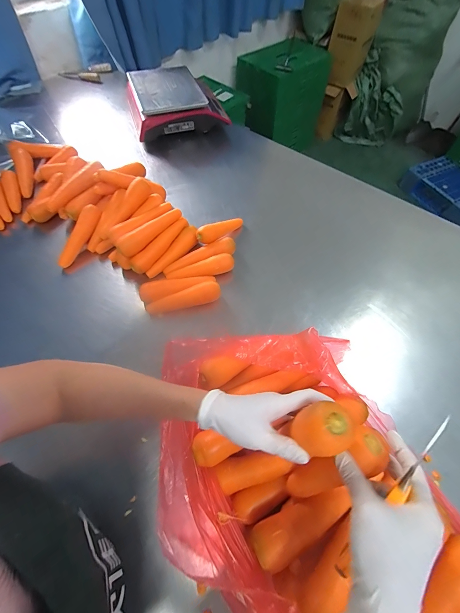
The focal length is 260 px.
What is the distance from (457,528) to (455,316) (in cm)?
44.9

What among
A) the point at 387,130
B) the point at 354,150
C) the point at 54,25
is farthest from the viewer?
the point at 354,150

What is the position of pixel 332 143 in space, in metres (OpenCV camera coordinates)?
(0.901, -1.426, 2.264)

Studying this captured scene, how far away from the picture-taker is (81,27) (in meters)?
1.051

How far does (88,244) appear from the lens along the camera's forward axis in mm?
636

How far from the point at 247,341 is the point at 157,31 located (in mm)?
1844

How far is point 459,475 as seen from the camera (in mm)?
448

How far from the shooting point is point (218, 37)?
1510 mm

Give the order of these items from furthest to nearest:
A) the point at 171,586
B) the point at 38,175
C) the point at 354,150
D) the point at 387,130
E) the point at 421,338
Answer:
the point at 354,150 > the point at 387,130 > the point at 38,175 > the point at 421,338 > the point at 171,586

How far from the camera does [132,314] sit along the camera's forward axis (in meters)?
0.575

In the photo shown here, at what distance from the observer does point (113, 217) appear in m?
0.625

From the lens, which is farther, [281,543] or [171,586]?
[171,586]

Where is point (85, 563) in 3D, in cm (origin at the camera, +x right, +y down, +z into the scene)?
(-13.0, 23.2, 23.3)

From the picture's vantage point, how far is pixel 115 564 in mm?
281

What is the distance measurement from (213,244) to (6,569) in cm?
57.4

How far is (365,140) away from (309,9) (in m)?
0.973

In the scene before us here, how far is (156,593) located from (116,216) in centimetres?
69.8

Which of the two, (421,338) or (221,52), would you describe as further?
(221,52)

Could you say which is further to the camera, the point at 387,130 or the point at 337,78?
the point at 387,130

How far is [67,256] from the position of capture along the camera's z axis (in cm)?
61.5

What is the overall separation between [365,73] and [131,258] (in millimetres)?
2450

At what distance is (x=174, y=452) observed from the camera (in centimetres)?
44.0

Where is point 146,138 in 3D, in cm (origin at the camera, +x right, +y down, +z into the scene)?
(-27.7, -55.7, 85.5)
